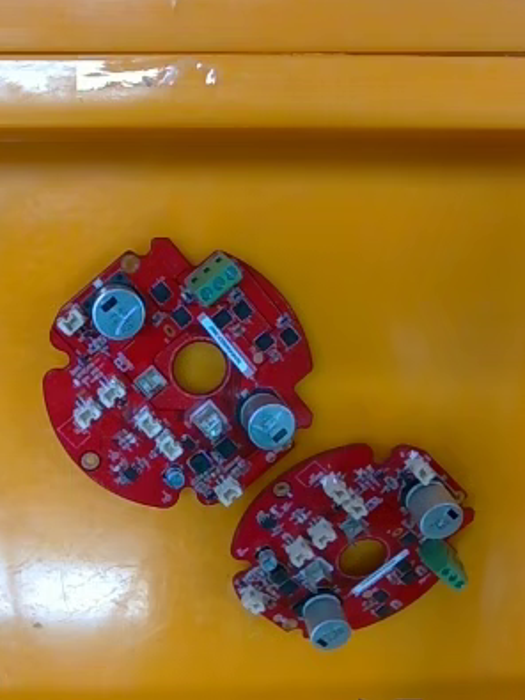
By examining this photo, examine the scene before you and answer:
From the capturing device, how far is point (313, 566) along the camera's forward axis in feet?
0.666

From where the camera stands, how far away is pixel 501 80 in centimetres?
16.4

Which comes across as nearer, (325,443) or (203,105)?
(203,105)

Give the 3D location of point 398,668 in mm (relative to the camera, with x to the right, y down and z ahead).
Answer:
(58, 137, 296)

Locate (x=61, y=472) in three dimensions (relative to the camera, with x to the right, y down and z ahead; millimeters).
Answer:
(-74, 45, 251)

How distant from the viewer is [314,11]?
0.156 m

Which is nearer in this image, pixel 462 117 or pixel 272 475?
pixel 462 117

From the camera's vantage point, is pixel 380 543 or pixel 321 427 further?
pixel 321 427

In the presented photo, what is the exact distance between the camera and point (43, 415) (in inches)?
9.57

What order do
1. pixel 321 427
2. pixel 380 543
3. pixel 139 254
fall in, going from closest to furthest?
1. pixel 380 543
2. pixel 139 254
3. pixel 321 427

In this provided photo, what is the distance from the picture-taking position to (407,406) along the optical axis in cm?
25.7

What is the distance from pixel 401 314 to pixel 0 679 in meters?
0.221

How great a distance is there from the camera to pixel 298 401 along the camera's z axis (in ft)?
0.820

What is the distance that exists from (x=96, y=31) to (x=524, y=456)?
20.9 cm

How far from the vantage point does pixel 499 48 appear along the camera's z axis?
16.3 cm

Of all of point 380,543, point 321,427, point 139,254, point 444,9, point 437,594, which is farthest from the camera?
point 437,594

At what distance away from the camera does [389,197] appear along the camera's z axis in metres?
0.233

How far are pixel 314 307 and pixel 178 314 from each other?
47mm

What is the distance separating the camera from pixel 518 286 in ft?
0.812

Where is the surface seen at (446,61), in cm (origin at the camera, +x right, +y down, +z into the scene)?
(4.0, -6.4, 16.2)

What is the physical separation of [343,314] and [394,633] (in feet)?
0.464

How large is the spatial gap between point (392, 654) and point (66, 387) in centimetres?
17.9

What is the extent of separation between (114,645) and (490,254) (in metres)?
0.209
